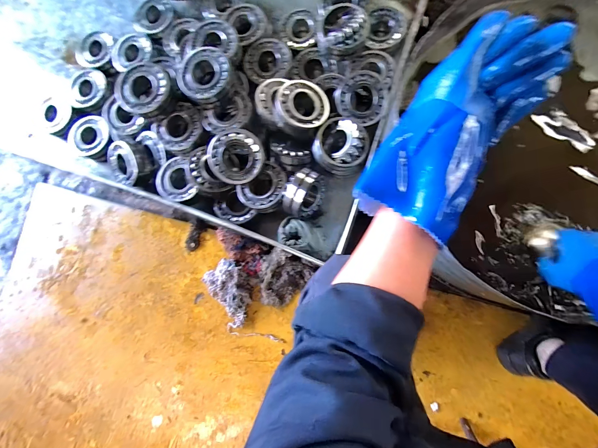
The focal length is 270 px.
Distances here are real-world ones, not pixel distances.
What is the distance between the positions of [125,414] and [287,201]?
82.5 cm

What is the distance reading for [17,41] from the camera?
0.740 metres

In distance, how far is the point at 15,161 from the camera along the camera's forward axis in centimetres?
87.5

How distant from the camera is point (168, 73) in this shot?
0.602 metres

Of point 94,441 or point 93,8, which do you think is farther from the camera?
point 94,441

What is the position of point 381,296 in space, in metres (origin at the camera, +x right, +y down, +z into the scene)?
(0.071, 0.063, 0.238)

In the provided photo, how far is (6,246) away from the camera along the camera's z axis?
0.905 m

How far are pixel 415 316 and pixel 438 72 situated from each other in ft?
0.742

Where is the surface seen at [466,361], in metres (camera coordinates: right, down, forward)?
(0.434, 0.356, 0.712)

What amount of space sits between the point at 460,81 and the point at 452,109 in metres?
0.028

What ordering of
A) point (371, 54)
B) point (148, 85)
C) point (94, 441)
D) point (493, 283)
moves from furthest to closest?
point (94, 441) > point (371, 54) > point (148, 85) > point (493, 283)

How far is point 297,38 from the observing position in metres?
0.683

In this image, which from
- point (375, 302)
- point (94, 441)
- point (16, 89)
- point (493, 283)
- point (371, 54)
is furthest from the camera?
point (94, 441)

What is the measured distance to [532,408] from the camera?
0.673 metres

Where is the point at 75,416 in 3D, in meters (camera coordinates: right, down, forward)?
(-0.699, 0.604, 0.859)

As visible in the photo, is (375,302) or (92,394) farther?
(92,394)

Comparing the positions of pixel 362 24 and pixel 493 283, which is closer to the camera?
pixel 493 283

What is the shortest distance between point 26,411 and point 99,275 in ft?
1.740

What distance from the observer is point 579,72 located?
48.4 cm

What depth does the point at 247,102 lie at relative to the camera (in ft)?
1.986

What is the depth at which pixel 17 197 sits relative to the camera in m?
0.851

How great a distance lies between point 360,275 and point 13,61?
3.495 feet

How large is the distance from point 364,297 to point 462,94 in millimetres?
199
